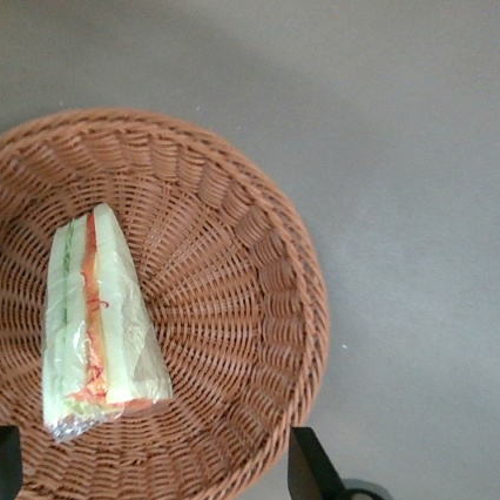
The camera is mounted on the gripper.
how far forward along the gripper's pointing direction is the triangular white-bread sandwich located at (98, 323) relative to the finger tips ~9.9 cm.
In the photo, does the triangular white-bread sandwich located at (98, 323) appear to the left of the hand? Yes.
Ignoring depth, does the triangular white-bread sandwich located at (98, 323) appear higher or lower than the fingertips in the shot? Higher.
